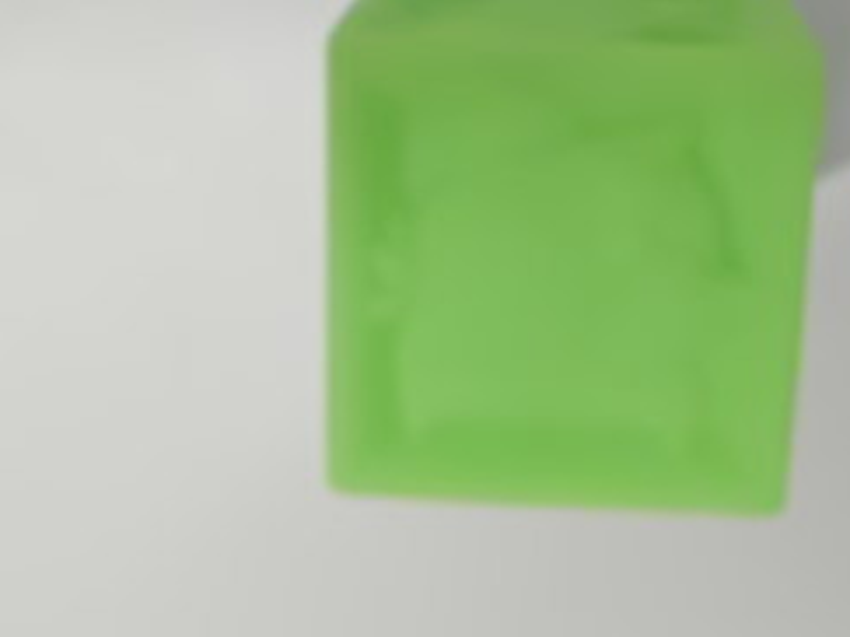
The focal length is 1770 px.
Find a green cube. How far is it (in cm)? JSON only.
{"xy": [571, 162], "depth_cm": 19.4}
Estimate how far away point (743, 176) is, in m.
0.194
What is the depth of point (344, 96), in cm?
19.1
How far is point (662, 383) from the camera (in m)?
0.201
